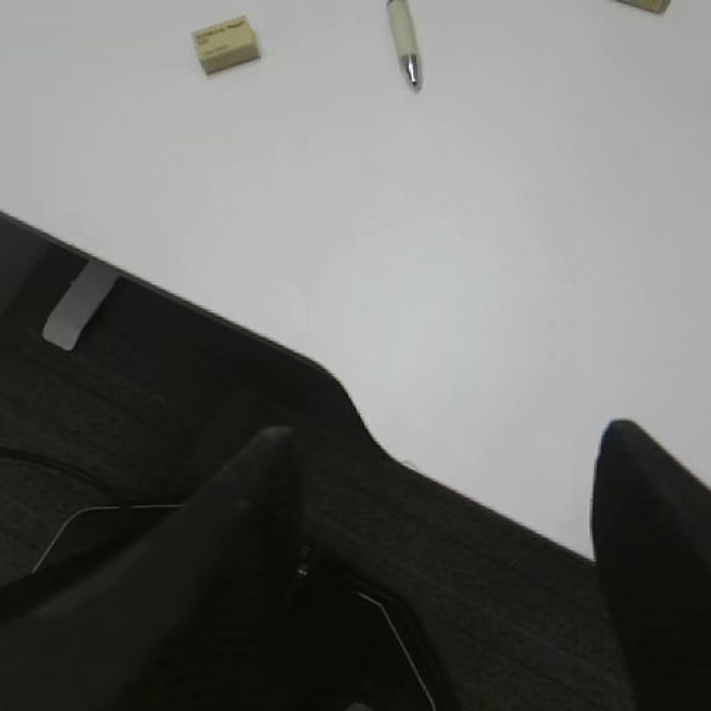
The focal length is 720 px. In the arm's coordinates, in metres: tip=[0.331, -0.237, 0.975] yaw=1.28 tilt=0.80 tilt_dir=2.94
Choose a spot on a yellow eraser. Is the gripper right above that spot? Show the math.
Yellow eraser: pixel (224, 45)
Going straight down, the gripper lands at: (499, 595)
Offset right in the picture ≈ -0.133 m
Offset up in the picture ≈ 0.265 m
Picture right, in the arm's axes = (cos(yaw), sin(yaw)) = (cos(1.28), sin(1.28)) = (0.287, 0.958)
Picture up, in the arm's axes = (-sin(yaw), cos(yaw)) = (-0.958, 0.287)
Move = offset right × picture right + offset up × picture up = -0.133 × (0.287, 0.958) + 0.265 × (-0.958, 0.287) = (-0.292, -0.051) m
New position = tip + move = (0.331, -0.237) + (-0.292, -0.051) = (0.039, -0.288) m
Distance to move = √((-0.292)² + (-0.051)²) = 0.296 m
Lined up (within 0.02 m)? 0.296 ≥ 0.02, so no
